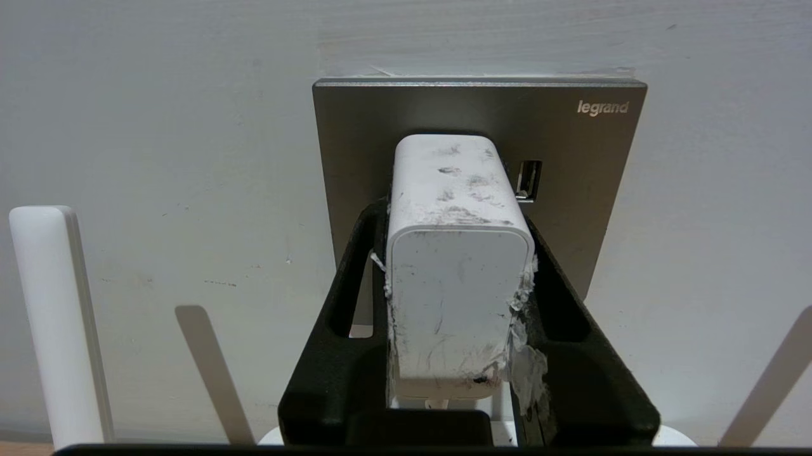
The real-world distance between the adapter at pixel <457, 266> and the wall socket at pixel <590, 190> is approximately 60 millimetres.
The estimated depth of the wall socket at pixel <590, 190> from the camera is 125 millimetres.
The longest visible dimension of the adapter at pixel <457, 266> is 71 millimetres.
